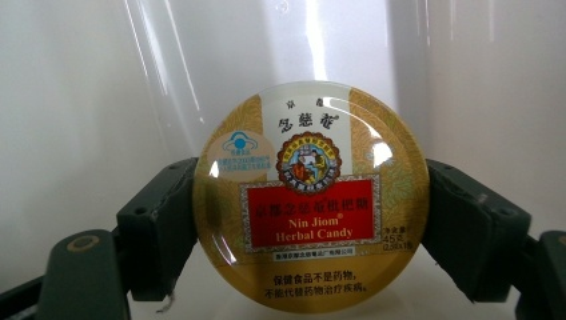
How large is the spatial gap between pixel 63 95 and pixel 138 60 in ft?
0.14

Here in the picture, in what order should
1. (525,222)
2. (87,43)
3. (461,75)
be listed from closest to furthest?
(525,222), (87,43), (461,75)

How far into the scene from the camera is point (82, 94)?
0.14 m

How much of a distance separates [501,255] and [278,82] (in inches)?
4.72

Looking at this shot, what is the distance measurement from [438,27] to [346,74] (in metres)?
0.06

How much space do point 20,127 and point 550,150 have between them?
302mm

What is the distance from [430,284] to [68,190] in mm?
221

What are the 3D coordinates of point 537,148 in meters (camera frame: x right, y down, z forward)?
(0.157, -0.007, 0.178)

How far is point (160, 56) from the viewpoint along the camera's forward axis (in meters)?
0.14

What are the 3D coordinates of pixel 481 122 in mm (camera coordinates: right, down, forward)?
(117, -22, 170)

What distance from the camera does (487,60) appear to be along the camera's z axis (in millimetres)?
161

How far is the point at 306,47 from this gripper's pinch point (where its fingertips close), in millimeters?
76

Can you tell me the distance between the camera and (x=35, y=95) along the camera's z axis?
14.4 centimetres

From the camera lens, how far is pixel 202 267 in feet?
0.57

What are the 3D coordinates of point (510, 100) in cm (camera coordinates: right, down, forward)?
(13.4, -3.5, 16.9)

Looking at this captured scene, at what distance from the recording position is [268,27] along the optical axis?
14.7 centimetres

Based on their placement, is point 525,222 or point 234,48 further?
point 234,48

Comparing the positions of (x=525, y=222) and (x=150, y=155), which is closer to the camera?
(x=525, y=222)

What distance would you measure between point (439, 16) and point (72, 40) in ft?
0.61

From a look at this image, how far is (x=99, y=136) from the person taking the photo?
0.15 metres

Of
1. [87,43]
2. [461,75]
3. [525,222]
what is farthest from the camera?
[461,75]

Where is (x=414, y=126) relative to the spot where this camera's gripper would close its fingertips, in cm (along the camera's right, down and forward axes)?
(6.7, -2.6, 5.4)

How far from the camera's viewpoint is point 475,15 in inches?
6.10

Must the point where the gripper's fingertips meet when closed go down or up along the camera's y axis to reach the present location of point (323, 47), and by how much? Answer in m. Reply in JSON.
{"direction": "up", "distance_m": 0.065}

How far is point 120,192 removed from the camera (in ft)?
0.53

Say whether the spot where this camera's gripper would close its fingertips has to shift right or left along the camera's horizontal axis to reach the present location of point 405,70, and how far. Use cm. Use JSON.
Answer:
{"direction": "right", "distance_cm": 5.8}
